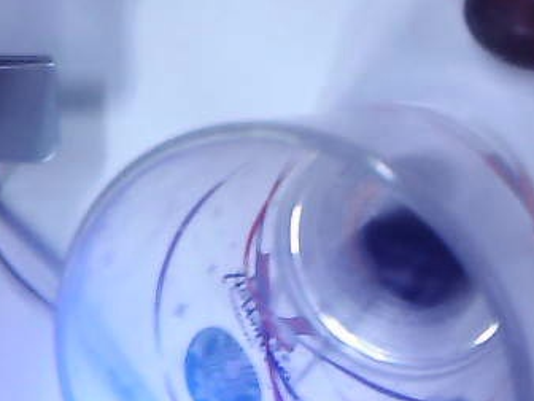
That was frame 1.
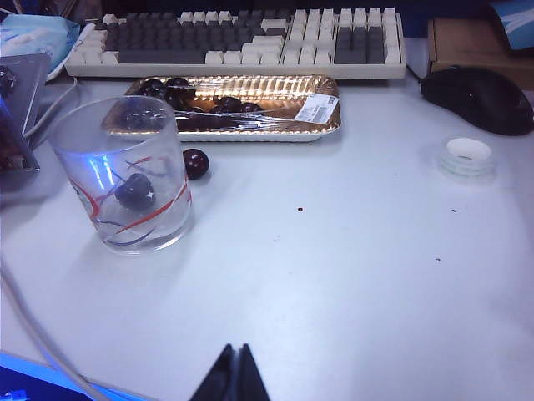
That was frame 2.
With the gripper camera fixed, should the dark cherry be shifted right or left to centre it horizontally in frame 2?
right
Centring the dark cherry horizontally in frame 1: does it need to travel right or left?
left
